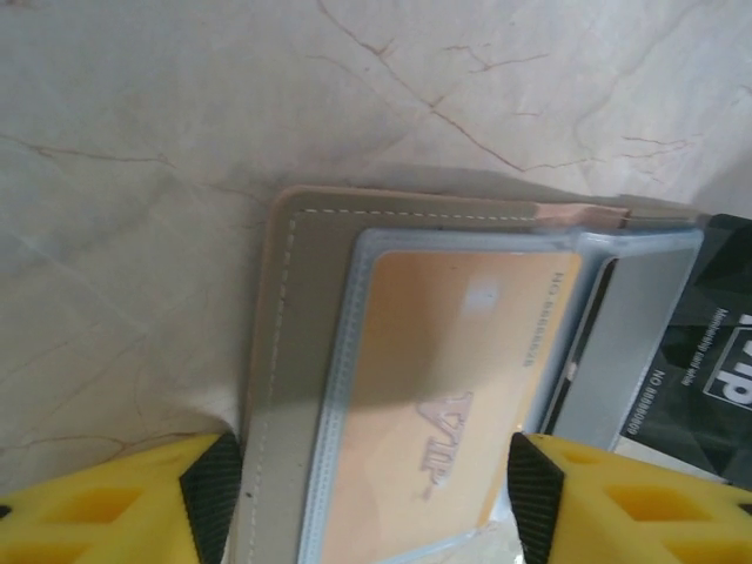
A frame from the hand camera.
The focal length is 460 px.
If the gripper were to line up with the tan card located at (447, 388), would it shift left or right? Right.
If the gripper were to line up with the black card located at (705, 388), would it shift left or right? Right.
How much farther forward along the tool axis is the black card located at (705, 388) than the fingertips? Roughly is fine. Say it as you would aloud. Six centimetres.
